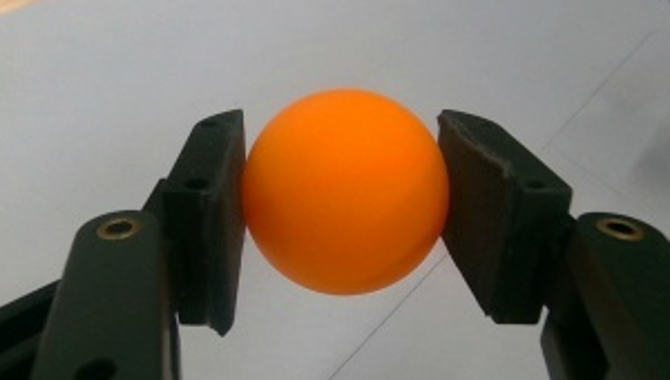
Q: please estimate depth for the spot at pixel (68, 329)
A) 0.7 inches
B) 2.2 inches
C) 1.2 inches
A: B
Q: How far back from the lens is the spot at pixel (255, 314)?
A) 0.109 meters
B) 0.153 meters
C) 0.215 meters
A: C
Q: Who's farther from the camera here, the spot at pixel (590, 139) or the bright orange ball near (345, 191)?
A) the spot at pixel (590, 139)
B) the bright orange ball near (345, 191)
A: A
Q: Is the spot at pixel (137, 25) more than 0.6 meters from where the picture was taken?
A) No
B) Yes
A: A
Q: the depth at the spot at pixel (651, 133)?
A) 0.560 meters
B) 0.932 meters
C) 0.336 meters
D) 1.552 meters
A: C
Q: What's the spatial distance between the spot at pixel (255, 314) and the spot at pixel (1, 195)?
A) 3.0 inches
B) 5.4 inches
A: B
